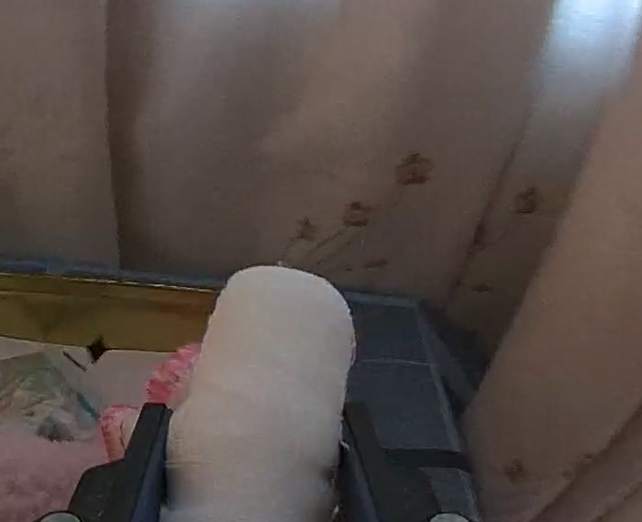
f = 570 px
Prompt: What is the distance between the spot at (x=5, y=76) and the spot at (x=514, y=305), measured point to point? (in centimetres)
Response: 30.6

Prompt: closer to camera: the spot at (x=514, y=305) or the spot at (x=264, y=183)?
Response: spot at (x=264, y=183)

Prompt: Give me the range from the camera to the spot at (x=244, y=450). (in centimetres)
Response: 9.2

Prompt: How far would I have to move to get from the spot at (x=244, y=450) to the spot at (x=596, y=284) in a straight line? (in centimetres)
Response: 14.6

